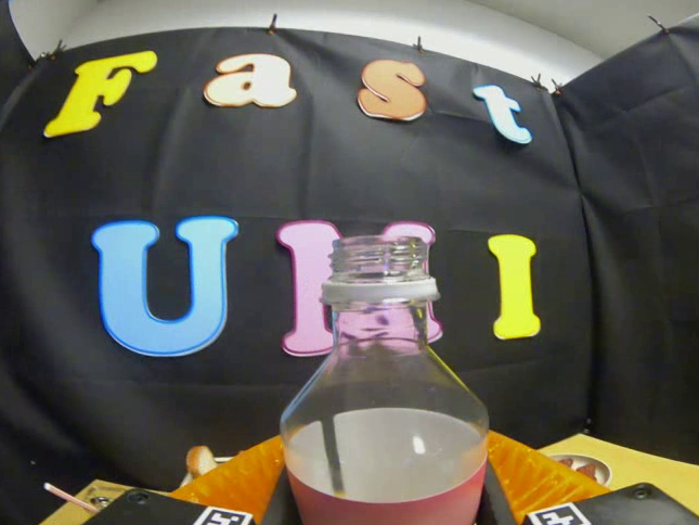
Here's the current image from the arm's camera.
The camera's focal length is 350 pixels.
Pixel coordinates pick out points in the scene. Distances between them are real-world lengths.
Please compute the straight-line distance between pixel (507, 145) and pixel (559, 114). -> 0.455 metres
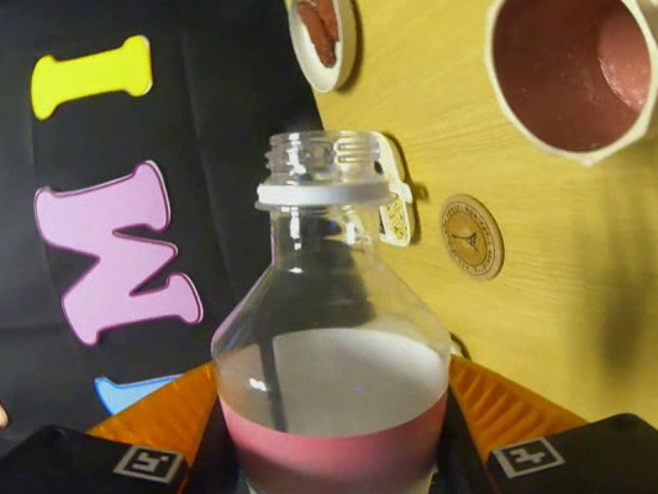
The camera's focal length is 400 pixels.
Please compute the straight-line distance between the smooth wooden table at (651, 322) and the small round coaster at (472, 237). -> 0.215 metres
